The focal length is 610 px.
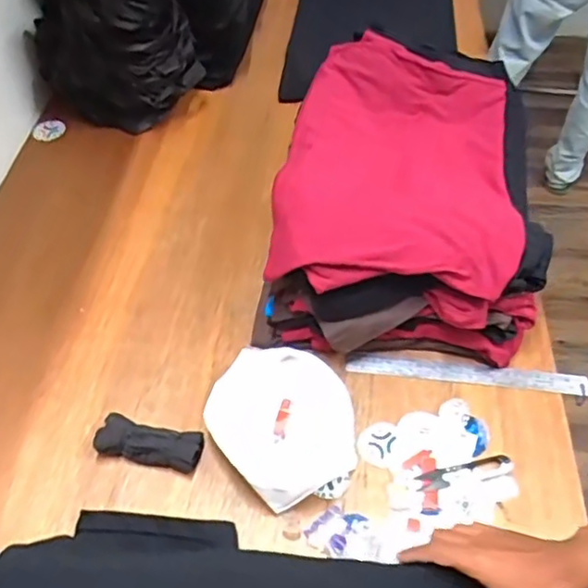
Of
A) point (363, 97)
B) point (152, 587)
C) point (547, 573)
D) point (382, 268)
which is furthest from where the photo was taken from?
point (363, 97)

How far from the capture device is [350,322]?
77.7cm

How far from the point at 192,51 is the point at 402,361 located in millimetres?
675

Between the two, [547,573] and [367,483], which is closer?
[547,573]

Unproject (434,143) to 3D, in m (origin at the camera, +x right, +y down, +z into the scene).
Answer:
(0.225, -0.241, 0.951)

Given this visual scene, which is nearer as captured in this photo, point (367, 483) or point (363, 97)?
point (367, 483)

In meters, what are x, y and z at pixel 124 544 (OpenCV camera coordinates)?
(-0.187, 0.278, 0.709)

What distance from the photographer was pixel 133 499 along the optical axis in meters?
0.74

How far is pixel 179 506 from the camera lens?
735mm

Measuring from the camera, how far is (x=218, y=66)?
1.17 meters

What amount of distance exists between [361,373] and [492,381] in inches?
7.00

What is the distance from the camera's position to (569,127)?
2148 mm

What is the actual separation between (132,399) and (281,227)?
11.77 inches

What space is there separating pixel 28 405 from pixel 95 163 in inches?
17.41

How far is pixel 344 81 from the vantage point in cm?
98.1

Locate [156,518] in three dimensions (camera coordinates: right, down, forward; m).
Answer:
(-0.156, 0.256, 0.727)

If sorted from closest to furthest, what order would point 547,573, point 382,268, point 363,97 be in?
point 547,573 < point 382,268 < point 363,97

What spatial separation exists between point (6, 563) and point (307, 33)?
1.20 meters

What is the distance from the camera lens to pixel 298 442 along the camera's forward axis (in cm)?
76.8

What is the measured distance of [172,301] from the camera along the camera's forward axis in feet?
2.99

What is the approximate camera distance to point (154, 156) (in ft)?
3.62

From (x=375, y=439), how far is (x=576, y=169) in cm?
167.1

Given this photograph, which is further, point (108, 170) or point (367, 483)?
point (108, 170)
